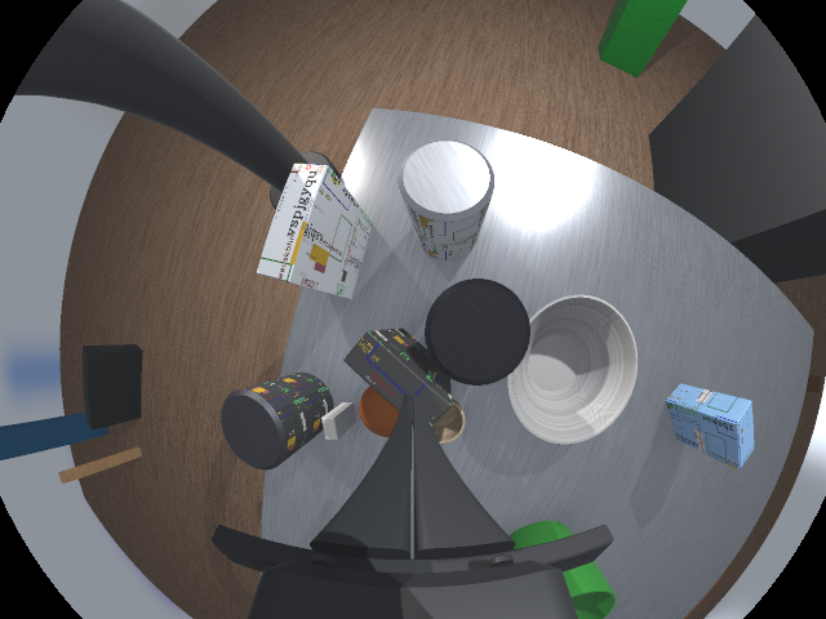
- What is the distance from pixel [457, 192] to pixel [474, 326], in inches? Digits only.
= 3.4
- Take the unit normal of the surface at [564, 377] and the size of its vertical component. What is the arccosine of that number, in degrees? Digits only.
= 1
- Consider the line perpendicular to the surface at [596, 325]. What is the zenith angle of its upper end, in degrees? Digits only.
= 61
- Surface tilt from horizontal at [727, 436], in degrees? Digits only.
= 90
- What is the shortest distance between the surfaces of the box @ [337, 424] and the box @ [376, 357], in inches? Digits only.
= 2.9
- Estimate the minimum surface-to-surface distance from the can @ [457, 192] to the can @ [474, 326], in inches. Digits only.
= 1.5
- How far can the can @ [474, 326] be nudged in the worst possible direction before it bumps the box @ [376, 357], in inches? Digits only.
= 0.3
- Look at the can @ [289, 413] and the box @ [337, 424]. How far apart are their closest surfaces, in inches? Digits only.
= 0.4
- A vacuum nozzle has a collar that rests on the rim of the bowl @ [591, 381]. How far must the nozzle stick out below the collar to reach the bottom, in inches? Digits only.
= 2.4
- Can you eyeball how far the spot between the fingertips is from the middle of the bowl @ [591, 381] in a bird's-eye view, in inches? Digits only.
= 5.2
